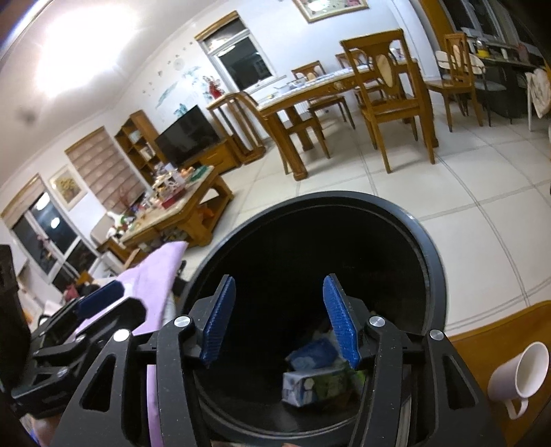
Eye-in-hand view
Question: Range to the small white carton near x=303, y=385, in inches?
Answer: 8.1 inches.

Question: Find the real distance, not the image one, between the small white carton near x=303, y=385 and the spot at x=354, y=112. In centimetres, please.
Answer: 334.9 centimetres.

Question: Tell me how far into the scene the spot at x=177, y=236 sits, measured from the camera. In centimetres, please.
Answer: 195.6 centimetres.

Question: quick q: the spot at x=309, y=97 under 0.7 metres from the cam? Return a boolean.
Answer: False

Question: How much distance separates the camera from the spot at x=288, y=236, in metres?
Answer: 0.277 metres.

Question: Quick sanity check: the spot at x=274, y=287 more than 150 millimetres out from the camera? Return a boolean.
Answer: True

